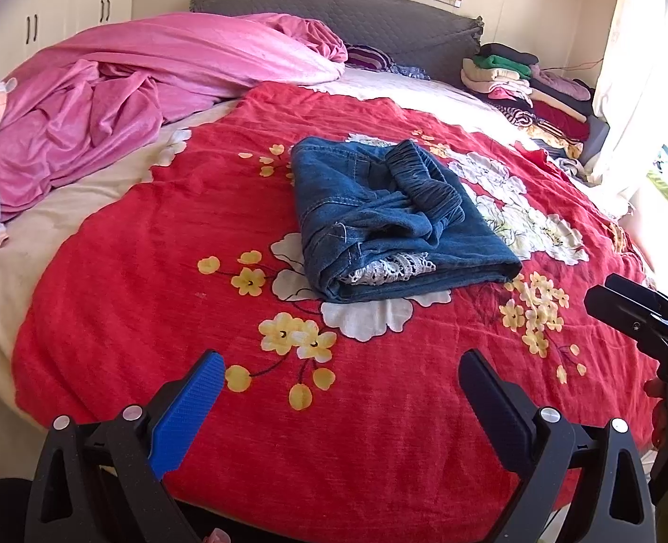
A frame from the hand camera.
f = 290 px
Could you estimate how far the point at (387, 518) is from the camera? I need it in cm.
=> 11.3 centimeters.
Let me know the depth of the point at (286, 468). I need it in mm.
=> 129 millimeters.
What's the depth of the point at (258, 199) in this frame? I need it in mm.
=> 275 millimeters.
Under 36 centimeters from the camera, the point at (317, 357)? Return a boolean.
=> True
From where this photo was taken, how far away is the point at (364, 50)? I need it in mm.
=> 1432 millimeters.
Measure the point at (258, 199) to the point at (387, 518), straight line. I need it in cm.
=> 28.0 centimeters.
